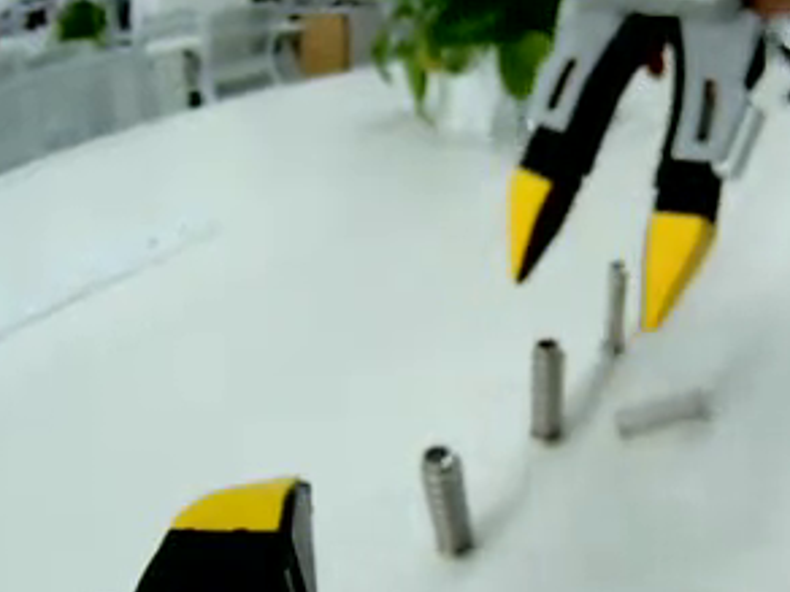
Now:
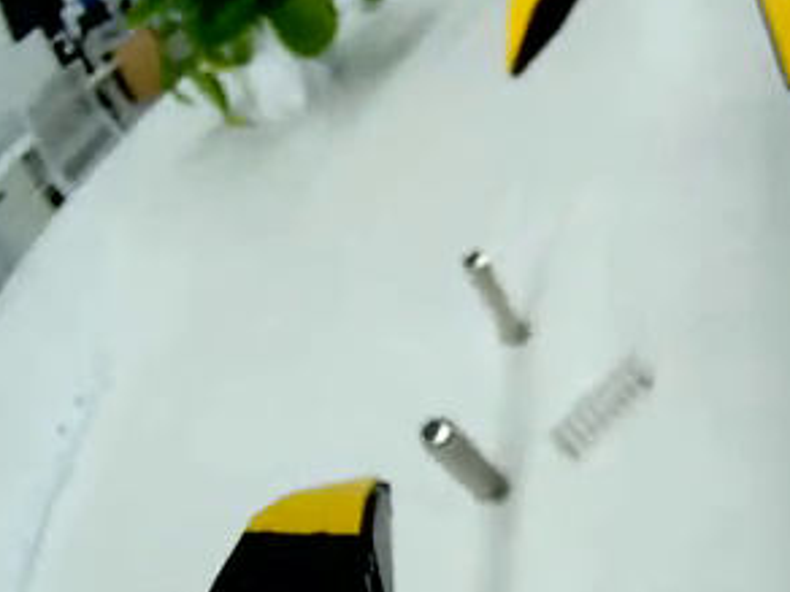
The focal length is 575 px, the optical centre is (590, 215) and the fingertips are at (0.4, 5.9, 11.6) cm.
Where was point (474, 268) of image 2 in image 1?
[617, 272]
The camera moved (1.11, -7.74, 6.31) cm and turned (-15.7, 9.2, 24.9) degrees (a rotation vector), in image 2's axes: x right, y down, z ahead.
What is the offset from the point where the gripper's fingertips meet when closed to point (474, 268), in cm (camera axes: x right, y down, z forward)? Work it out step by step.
In image 1: (617, 272)
Lens distortion: small
With the camera's turn undone = (617, 272) rotated by (15.7, -9.2, -24.9) degrees = (514, 121)
Disparity in y = 121 − 268 = -147 px
Pixels from centre = 121 − 215 = -94 px
Depth = (focal length × move down − pixels from centre × move ahead) ÷ disparity = (575 × (-7.74) − (-94) × 6.31) ÷ (-147) = (-4450.5 − (-593.14)) ÷ (-147) = -3857.36 ÷ (-147) = 26.2 cm
Right of the camera = (x − centre x) × depth ÷ focal length = (474 − 590) × 26.2 ÷ 575 = -5.3 cm
Down from the camera = (y − centre y) × depth ÷ focal length = (268 − 215) × 26.2 ÷ 575 = 2.4 cm
Offset = (right, down, depth) − fingertips = (-5.3, 2.4, 26.2) − (0.4, 5.9, 11.6) = (-5.7, -3.5, 14.6) cm
Between the fingers? no
